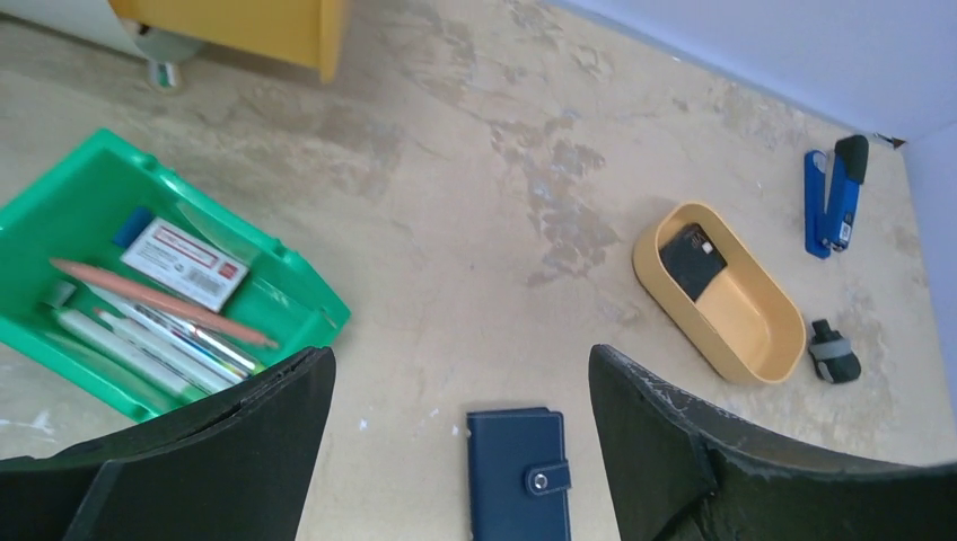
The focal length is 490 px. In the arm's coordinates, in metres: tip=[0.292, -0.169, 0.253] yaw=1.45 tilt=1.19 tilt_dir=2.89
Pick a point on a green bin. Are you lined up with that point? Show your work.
Green bin: pixel (61, 220)
Where the gripper would land if it went straight down: (367, 409)
Gap right in the image ≈ -0.192 m
Gap up in the image ≈ 0.098 m
Image right, in the arm's axes = (cos(yaw), sin(yaw)) = (cos(1.45), sin(1.45)) = (0.121, 0.993)
Image up, in the arm's axes = (-sin(yaw), cos(yaw)) = (-0.993, 0.121)
Move = gap right * image right + gap up * image up = -0.192 * (0.121, 0.993) + 0.098 * (-0.993, 0.121) = (-0.121, -0.179) m
Target = tip + move = (0.292, -0.169) + (-0.121, -0.179) = (0.171, -0.348) m
Length of the move = sqrt((-0.121)^2 + (-0.179)^2) = 0.216 m
Lined up (within 0.02 m)? 0.216 >= 0.02, so no
